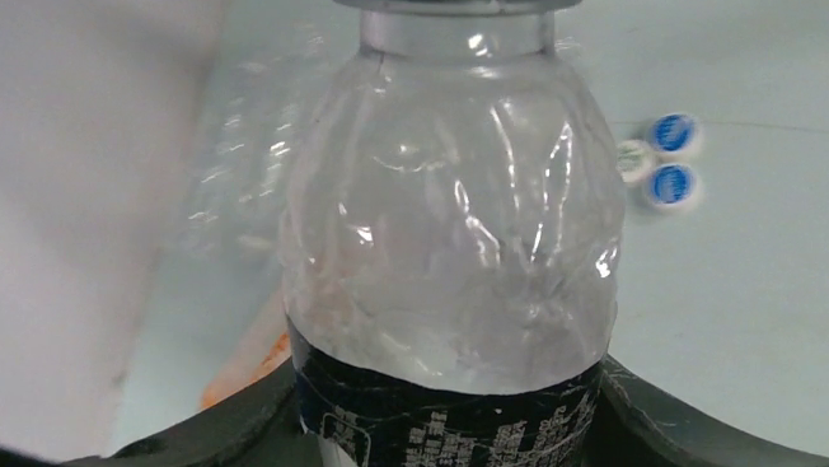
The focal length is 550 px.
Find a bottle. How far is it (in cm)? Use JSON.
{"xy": [453, 216], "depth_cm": 6.9}
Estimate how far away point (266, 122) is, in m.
0.502
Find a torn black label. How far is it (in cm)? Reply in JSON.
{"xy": [468, 457], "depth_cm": 8.0}
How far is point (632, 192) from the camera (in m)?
0.359
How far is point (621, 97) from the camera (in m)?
0.374
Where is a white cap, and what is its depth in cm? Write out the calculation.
Location: (674, 134)
Endpoints: (647, 137), (702, 137)
Size in pixels = 702 − 647 = 55 px
Physical size ≈ 3.3 cm
Depth = focal length × physical size / size in pixels = 550 × 3.3 / 55 = 33.0 cm
